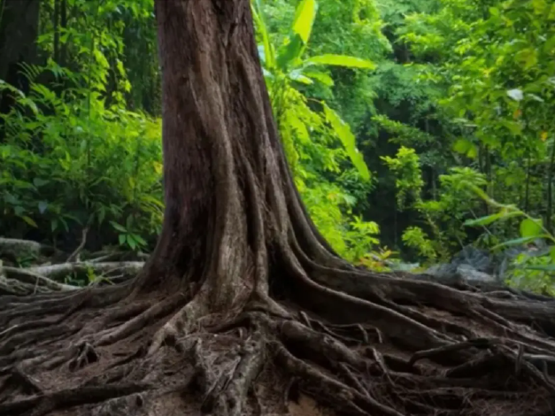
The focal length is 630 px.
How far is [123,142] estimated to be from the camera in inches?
263

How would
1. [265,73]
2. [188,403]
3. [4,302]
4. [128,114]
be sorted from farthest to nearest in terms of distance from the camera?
[128,114] > [265,73] > [4,302] > [188,403]

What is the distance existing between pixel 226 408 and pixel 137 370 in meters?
0.48

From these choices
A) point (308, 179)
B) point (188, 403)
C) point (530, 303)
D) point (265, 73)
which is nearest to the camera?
point (188, 403)

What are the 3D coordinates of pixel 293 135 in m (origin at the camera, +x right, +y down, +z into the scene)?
(0.18, -0.80, 6.99)

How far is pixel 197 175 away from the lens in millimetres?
3227

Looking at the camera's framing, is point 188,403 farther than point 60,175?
No

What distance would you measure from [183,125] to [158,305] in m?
0.95

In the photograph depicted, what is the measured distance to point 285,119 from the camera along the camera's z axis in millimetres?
6465

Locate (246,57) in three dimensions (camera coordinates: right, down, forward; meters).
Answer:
(-0.17, -0.81, 3.41)

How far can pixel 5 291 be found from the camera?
4728mm

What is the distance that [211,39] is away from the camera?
329cm

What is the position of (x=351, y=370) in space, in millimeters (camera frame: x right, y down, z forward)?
(280, 612, 2371)

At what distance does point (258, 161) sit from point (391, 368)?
1349 millimetres

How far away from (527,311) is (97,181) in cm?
472

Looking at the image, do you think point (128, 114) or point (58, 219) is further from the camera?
point (128, 114)

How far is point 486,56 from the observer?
4.37 m

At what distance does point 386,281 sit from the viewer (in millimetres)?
3045

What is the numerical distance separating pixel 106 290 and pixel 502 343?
212cm

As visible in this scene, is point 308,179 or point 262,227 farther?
point 308,179

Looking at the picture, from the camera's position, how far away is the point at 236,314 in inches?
111

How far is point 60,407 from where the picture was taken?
2.20m

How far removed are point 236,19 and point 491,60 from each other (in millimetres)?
1701
